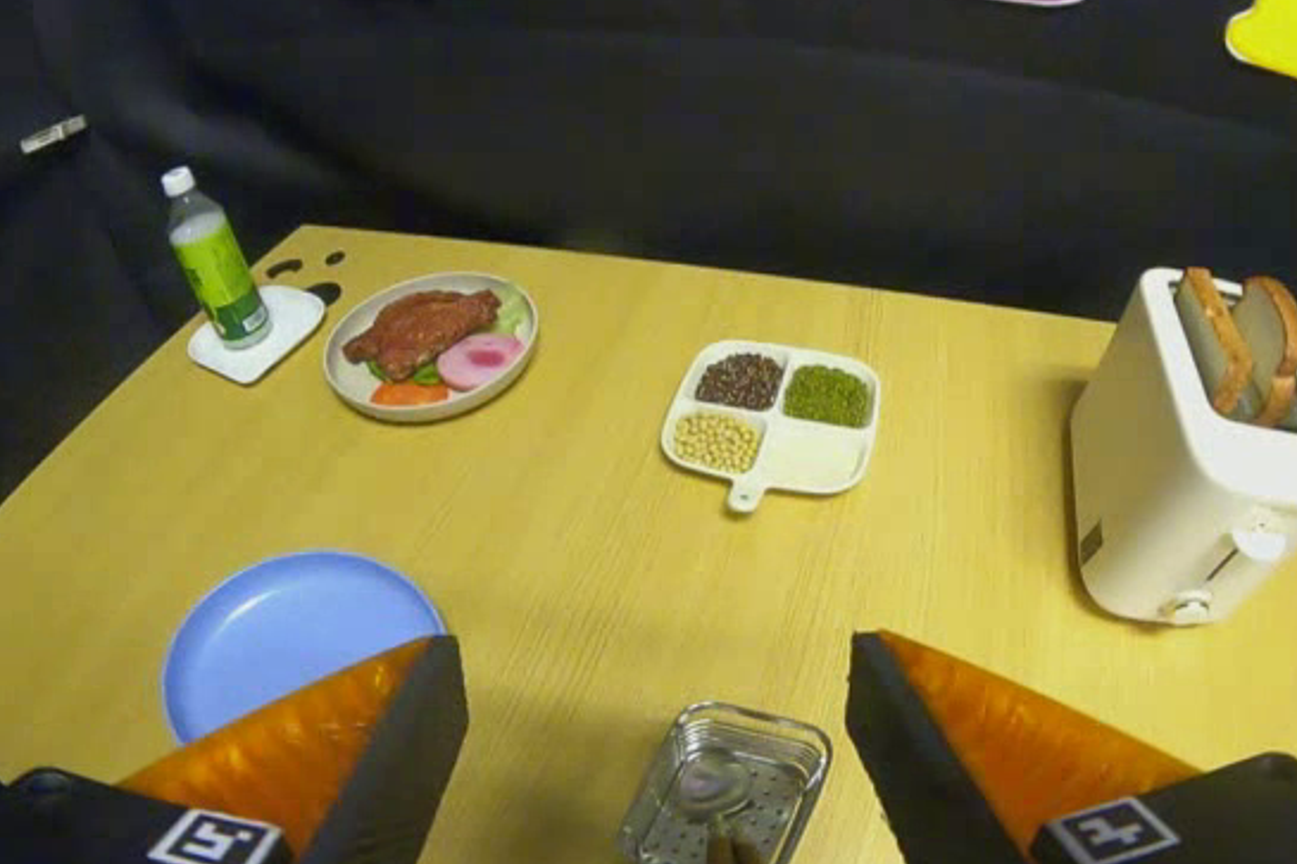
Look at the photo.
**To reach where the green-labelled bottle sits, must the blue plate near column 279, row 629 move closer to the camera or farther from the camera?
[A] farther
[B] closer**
A

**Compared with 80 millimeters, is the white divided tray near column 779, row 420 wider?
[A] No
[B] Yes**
B

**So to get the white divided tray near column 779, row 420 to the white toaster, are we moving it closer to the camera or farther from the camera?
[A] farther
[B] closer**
B

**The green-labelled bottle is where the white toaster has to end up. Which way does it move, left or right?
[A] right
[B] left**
B

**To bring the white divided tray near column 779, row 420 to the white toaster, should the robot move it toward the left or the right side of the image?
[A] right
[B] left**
A

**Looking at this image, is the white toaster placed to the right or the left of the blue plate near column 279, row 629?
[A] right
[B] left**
A

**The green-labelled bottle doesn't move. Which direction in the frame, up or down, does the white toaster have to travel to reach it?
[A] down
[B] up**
B

